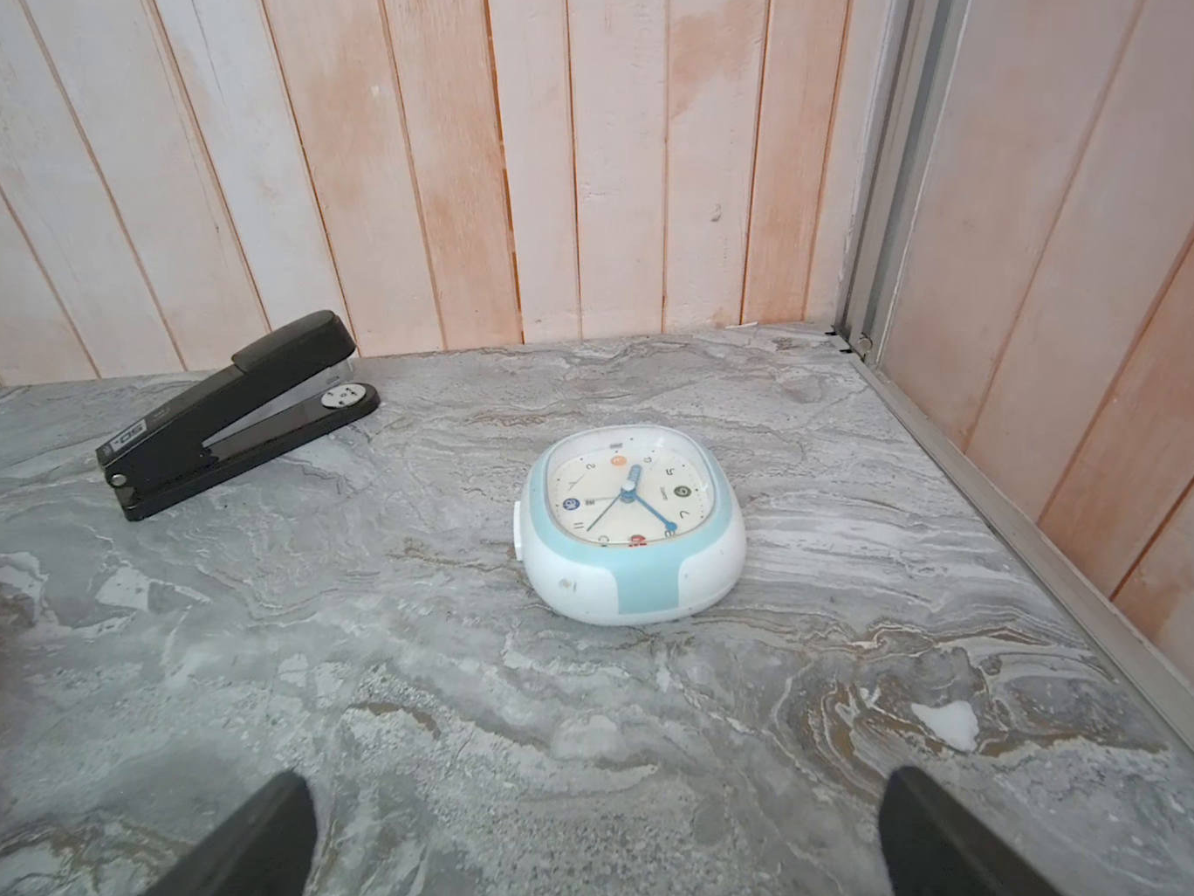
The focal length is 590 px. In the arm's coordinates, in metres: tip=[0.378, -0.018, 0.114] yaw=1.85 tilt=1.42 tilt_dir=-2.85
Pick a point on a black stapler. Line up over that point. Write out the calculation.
Black stapler: at (269, 403)
Spot straight below the gripper: below the image
Error right in the image: about -0.191 m
Error up in the image: about 0.256 m
Image right, in the arm's axes = (cos(yaw), sin(yaw)) = (cos(1.85), sin(1.85)) = (-0.276, 0.961)
Image up, in the arm's axes = (-sin(yaw), cos(yaw)) = (-0.961, -0.276)
Move = error right * image right + error up * image up = -0.191 * (-0.276, 0.961) + 0.256 * (-0.961, -0.276) = (-0.193, -0.254) m
Target = tip + move = (0.378, -0.018) + (-0.193, -0.254) = (0.185, -0.272) m
Distance to move = sqrt((-0.193)^2 + (-0.254)^2) = 0.319 m
Lined up before moving (within 0.02 m)? 0.319 >= 0.02, so no
